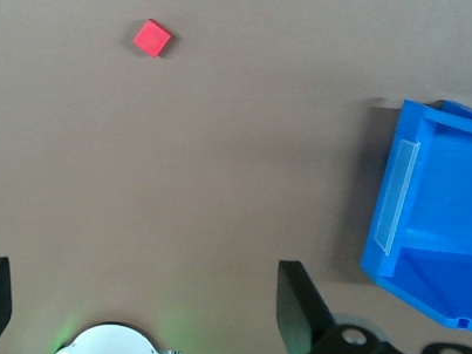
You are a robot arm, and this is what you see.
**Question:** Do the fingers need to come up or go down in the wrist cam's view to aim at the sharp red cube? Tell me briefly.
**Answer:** Should be up.

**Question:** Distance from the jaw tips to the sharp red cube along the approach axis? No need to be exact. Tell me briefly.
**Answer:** 41 centimetres forward.

